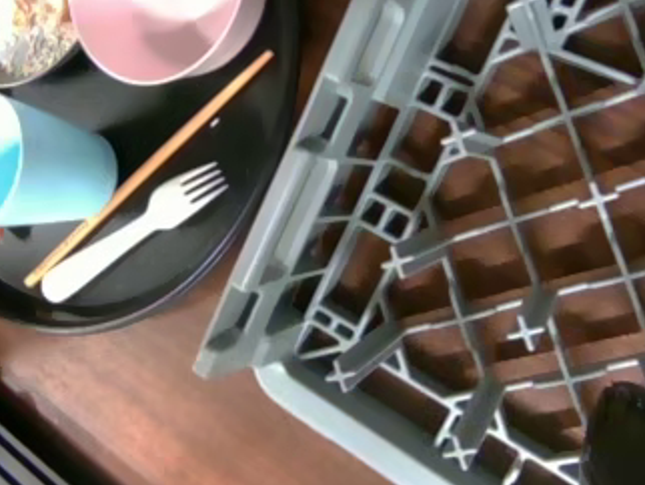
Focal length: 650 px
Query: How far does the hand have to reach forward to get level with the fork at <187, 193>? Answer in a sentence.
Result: Depth-wise, along the approach, the fork at <187, 193> lies in front of the fingers by 28.3 cm.
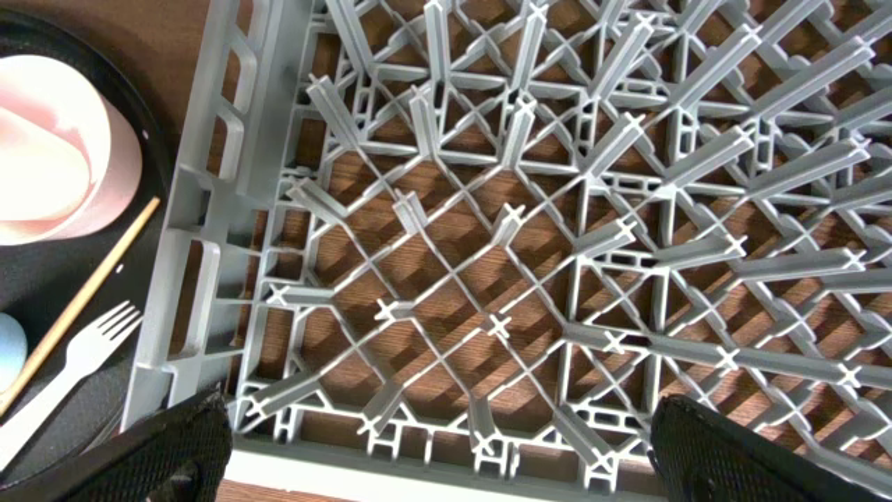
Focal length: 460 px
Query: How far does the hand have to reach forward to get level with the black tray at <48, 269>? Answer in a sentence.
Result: Depth-wise, along the approach, the black tray at <48, 269> lies in front of the fingers by 21.1 cm.
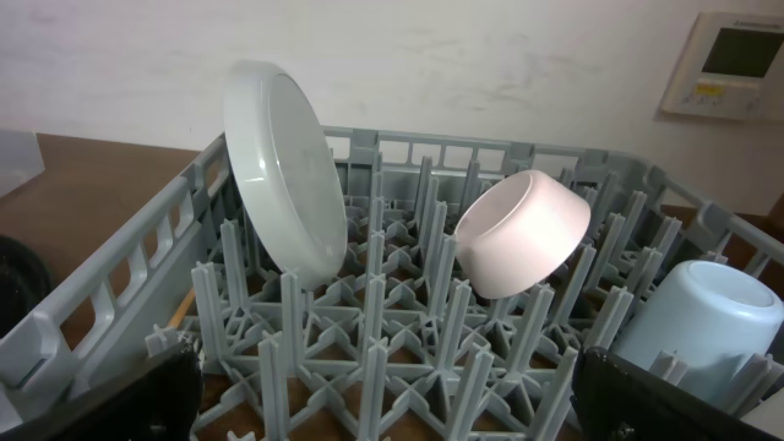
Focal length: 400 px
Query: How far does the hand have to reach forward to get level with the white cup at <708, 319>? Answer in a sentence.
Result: Depth-wise, along the approach, the white cup at <708, 319> lies in front of the fingers by 11.5 cm.
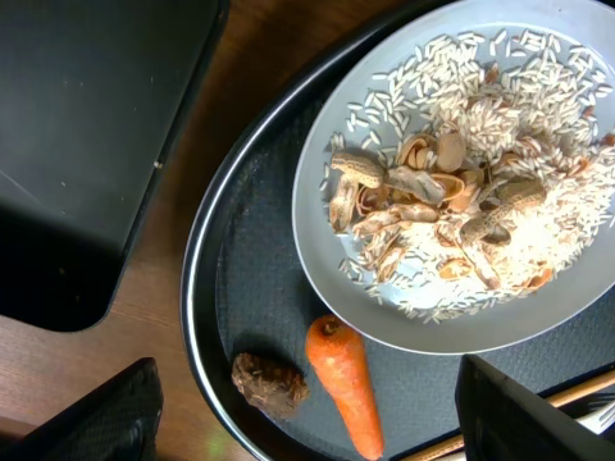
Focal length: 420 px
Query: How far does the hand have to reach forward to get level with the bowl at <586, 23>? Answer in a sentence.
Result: Depth-wise, along the approach, the bowl at <586, 23> lies in front of the fingers by 12.0 cm.
